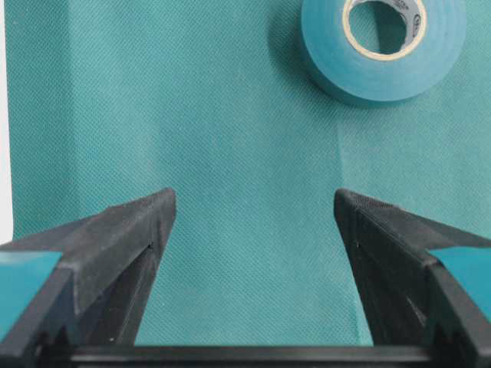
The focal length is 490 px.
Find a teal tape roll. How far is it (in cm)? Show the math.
Pixel: (357, 76)
Edges: (302, 52), (459, 52)
Size in the image = 459 - 302 = 157 px
Actual size ~ 6.7 cm
Distance = focal length * actual size / size in the image = 490 * 6.7 / 157 = 20.9 cm
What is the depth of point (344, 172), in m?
0.225
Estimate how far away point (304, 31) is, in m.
0.210
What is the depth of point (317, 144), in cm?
22.5
